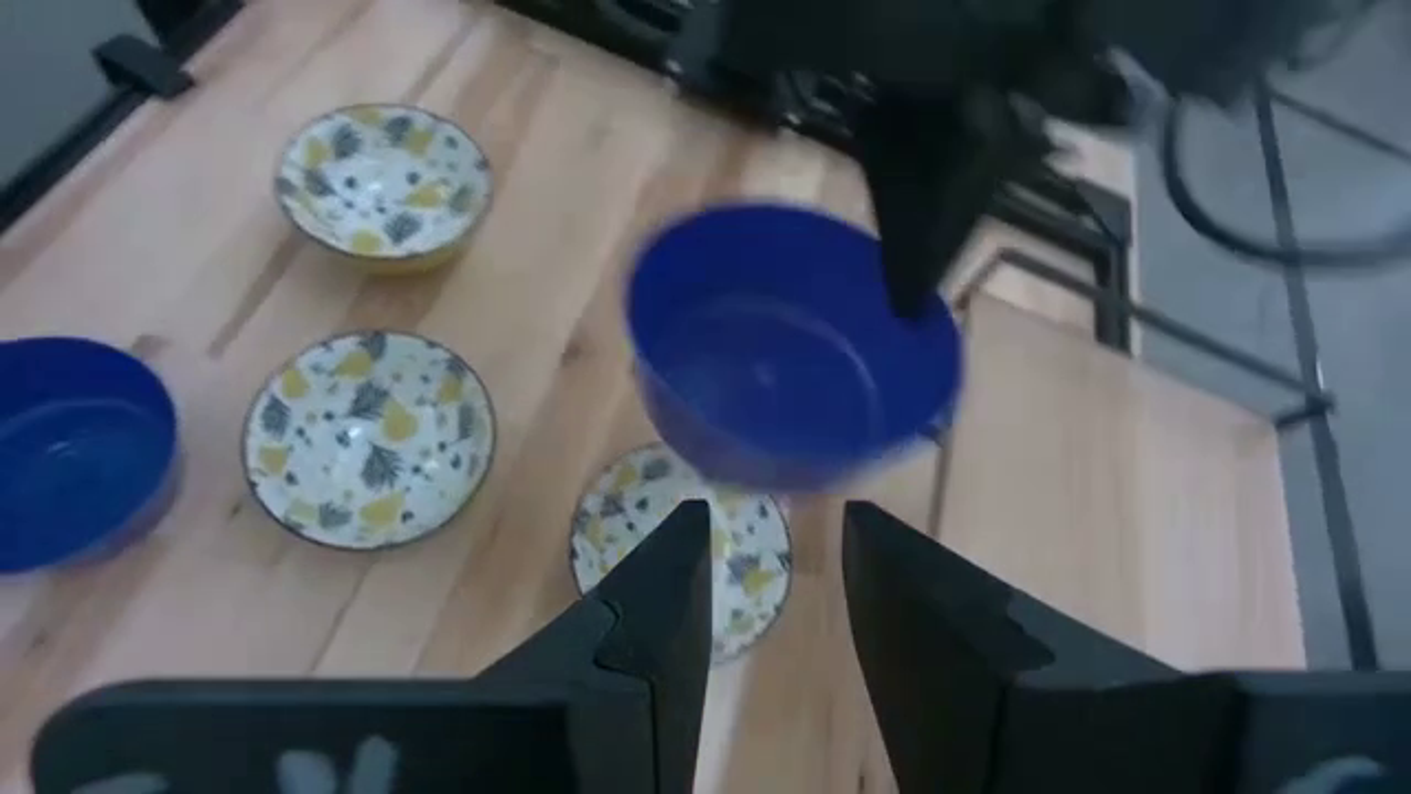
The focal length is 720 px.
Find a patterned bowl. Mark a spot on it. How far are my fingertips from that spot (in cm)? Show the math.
Where the fingertips would meet: pixel (778, 522), depth ≈ 10.9 cm
Patterned bowl: pixel (384, 168), depth ≈ 47.5 cm
Ahead = object depth - fingertip depth = 47.5 - 10.9 = 36.6 cm
Right of the fingertips ≈ -22.7 cm
Down from the fingertips ≈ -17.3 cm
Distance = sqrt(ahead^2 + right^2 + down^2) = sqrt(36.6^2 + (-22.7)^2 + (-17.3)^2) = 46.4 cm
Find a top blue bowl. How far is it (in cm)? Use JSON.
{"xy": [796, 382], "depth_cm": 26.8}
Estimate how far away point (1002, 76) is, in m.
0.209
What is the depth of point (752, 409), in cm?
25.8
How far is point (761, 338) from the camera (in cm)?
27.8
